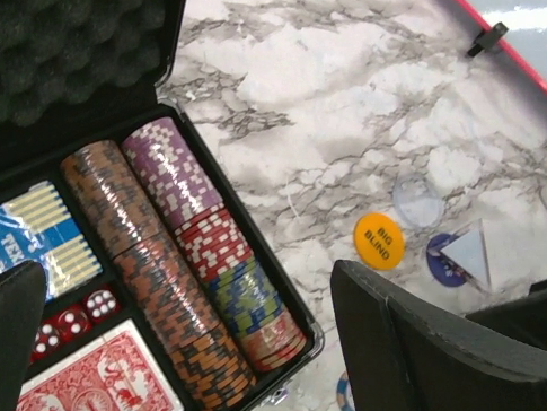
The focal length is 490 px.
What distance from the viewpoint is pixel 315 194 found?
41.0cm

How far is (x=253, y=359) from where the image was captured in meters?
0.31

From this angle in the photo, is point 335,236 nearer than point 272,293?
No

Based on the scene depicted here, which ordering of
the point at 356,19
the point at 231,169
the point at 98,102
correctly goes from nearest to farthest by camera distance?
the point at 98,102 < the point at 231,169 < the point at 356,19

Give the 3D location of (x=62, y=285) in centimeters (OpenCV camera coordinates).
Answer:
(-12.4, 4.7, 27.3)

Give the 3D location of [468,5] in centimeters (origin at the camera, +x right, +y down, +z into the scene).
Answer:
(20.3, -21.1, 54.2)

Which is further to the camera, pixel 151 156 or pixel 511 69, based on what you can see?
pixel 511 69

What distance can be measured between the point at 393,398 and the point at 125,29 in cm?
25.4

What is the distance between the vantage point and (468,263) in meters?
0.45

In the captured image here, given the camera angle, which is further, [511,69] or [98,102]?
[511,69]

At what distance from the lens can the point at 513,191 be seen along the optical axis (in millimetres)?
520

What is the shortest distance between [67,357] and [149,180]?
11.8 cm

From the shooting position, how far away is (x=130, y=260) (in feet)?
0.93

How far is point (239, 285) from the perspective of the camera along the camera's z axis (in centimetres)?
30.6

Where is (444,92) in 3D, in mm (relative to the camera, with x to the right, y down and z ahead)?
(172, -115, 520)

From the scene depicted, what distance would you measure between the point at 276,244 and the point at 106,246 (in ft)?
0.46

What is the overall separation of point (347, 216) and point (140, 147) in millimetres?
190

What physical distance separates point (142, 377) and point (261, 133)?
0.699 ft

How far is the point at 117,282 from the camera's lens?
0.29 metres

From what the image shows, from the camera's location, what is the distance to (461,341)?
0.09 m

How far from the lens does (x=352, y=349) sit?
132mm

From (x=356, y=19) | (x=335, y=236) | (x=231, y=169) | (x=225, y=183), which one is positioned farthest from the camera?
(x=356, y=19)

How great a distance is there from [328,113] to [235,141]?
10.0 centimetres
